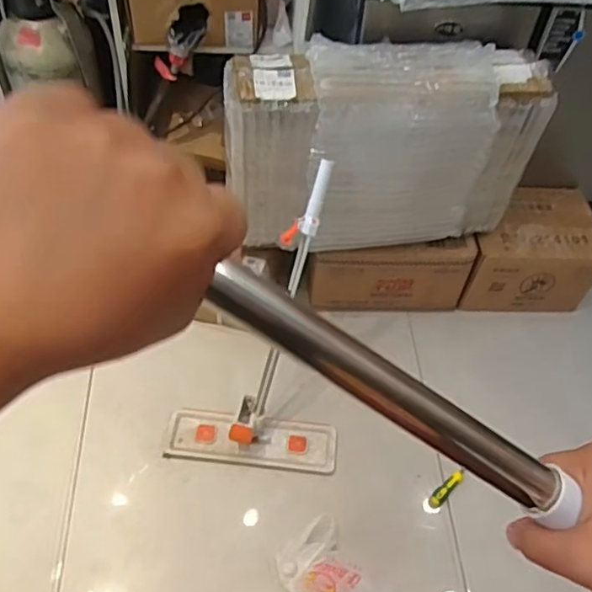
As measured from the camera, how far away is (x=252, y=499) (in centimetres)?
127.7

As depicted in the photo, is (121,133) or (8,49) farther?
(8,49)

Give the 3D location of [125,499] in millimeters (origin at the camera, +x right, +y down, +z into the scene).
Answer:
(-355, 424, 1301)

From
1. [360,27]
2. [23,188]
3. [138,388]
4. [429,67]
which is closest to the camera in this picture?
[23,188]

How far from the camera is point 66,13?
1.275 metres

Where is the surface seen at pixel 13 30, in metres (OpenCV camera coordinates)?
(-0.579, -0.543, 1.297)

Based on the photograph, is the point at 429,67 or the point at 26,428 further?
the point at 26,428

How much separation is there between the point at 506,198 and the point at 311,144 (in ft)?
1.673

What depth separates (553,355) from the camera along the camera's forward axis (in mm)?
1607

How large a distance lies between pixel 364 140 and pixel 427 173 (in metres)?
0.171

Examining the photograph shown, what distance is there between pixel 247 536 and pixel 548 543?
105.9 centimetres

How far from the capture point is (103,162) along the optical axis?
191 millimetres

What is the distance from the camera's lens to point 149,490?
131.0 centimetres

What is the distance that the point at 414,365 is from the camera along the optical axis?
153.5 cm

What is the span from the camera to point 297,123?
1159mm

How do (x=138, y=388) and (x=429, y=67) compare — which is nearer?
(x=429, y=67)

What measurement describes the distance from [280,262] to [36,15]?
28.23 inches

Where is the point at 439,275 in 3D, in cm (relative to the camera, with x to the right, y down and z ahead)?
(35.3, -5.0, 152.3)

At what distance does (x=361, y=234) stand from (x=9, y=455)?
2.944 ft

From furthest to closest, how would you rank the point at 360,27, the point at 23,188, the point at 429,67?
1. the point at 360,27
2. the point at 429,67
3. the point at 23,188

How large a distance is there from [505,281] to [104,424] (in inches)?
39.40

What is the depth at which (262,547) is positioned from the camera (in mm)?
1236

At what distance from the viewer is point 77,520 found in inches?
50.55
